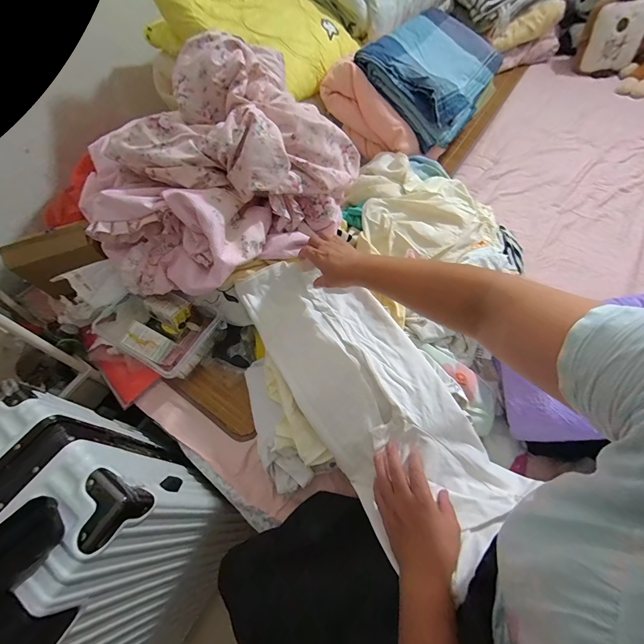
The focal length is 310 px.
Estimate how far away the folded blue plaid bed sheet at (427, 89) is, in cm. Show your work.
Endpoints: (370, 42), (447, 146)
True size ~ 32.5 cm
Apparent size = sqrt((447 - 370)**2 + (146 - 42)**2) = 129 px
Distance = focal length * true size / apparent size = 310 * 32.5 / 129 = 78.1 cm
